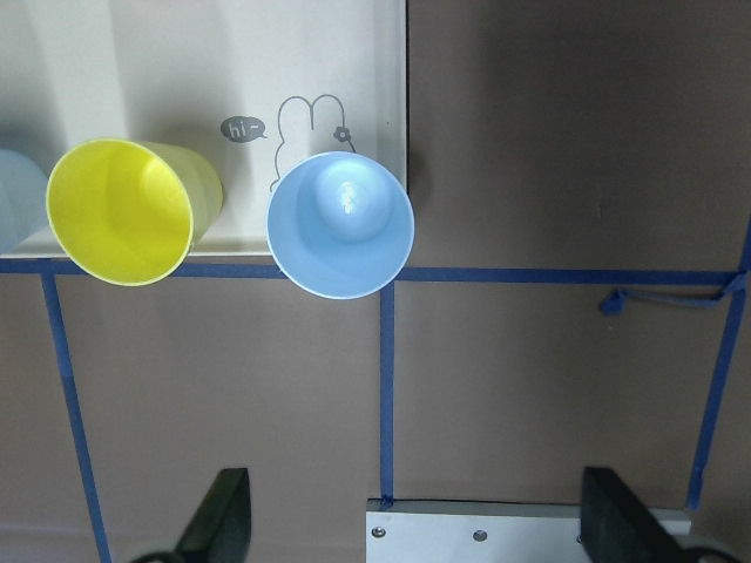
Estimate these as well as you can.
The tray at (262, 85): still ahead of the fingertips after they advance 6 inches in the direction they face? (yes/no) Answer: yes
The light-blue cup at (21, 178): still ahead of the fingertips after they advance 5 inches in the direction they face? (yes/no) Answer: yes
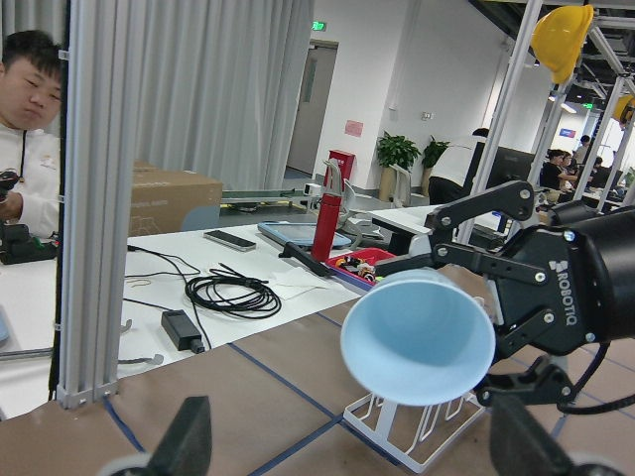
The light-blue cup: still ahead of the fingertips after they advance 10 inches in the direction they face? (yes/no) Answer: no
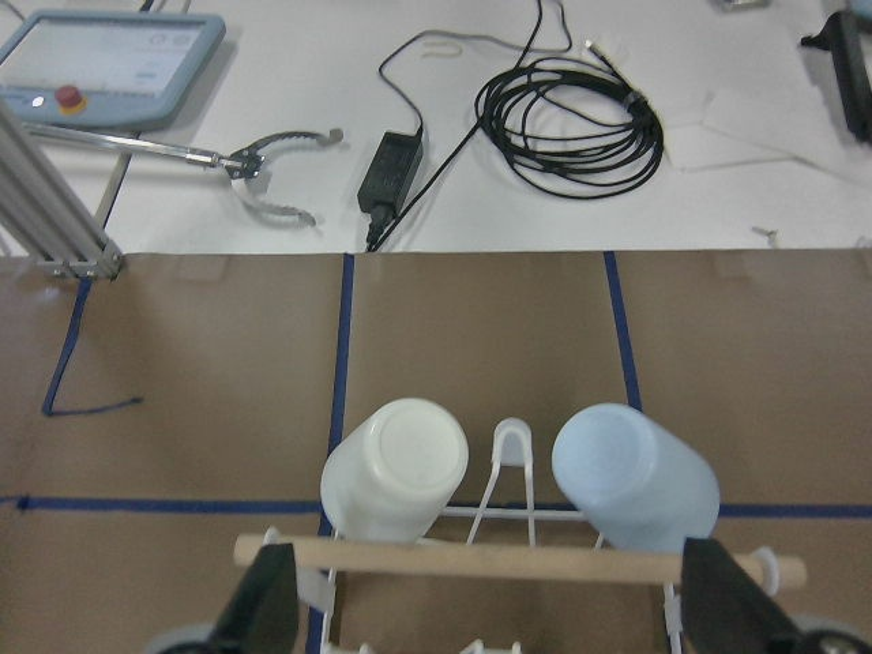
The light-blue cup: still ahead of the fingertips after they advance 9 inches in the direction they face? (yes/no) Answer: no
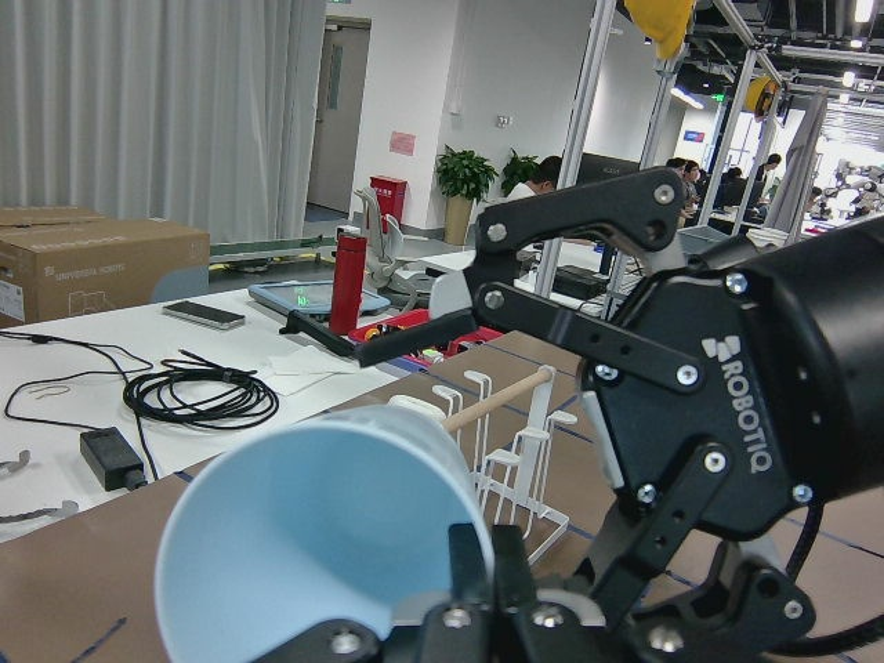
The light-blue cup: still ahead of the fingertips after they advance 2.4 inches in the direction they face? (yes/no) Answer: no
